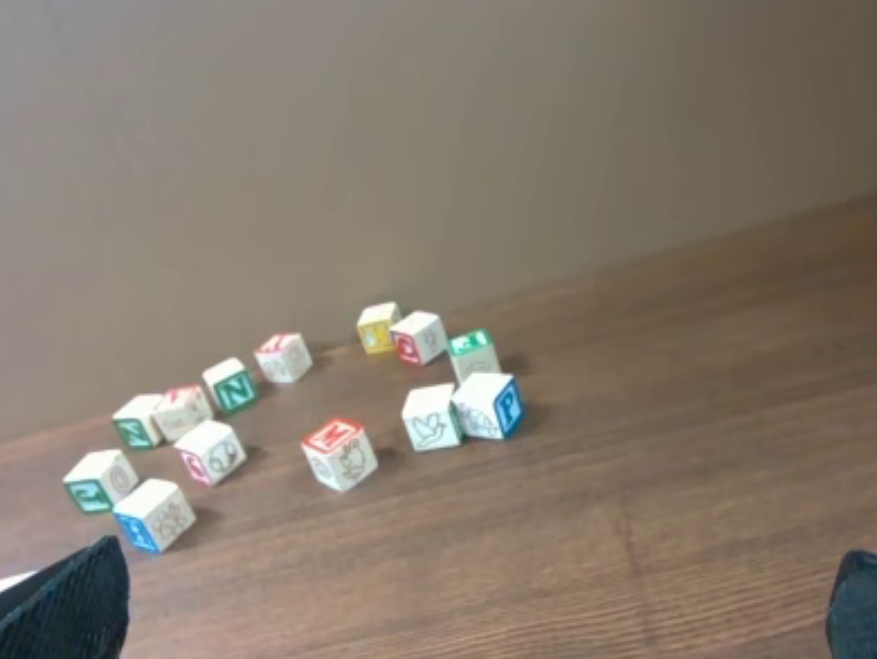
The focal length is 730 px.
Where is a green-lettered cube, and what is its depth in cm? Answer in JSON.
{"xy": [97, 480], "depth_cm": 48.8}
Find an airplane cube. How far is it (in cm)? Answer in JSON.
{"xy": [154, 511], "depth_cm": 43.3}
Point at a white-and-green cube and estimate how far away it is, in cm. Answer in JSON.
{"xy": [473, 349], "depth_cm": 50.2}
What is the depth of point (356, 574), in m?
0.377
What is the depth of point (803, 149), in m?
0.609
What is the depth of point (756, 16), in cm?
56.1
